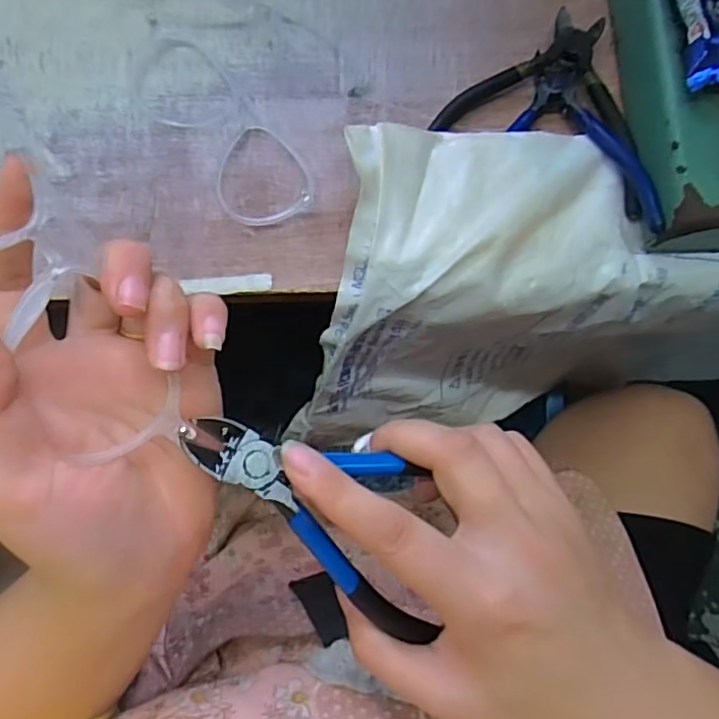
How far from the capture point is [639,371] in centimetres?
67.6

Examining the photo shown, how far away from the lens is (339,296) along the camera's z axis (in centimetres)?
33.4

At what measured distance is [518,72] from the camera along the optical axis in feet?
1.154

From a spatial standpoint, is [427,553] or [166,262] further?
[166,262]

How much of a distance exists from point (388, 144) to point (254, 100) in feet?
0.298

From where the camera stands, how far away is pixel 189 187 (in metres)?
0.339

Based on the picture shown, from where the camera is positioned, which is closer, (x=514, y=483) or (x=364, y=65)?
(x=514, y=483)

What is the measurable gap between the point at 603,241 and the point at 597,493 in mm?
245

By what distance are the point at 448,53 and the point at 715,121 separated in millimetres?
147

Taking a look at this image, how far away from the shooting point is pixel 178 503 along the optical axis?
0.688ft

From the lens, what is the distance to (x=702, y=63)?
311 mm

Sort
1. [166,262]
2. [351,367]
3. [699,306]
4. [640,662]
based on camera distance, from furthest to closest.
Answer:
1. [351,367]
2. [699,306]
3. [166,262]
4. [640,662]

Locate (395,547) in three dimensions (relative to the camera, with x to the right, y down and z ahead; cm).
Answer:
(1.1, 5.9, 19.7)

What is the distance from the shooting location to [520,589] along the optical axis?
0.662 feet

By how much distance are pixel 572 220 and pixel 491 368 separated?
224mm

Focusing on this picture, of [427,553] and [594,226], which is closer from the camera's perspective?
[427,553]

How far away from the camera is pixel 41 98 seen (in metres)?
0.342

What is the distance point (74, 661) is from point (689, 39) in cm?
38.6

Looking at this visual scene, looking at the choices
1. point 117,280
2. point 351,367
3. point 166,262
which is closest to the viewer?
point 117,280

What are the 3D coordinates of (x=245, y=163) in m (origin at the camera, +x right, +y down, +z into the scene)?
(-0.065, -0.112, 0.344)

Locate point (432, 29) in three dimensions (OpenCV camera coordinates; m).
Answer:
(0.043, -0.199, 0.368)

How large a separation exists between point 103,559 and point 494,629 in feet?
0.401

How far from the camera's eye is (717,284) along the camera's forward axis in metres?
0.354
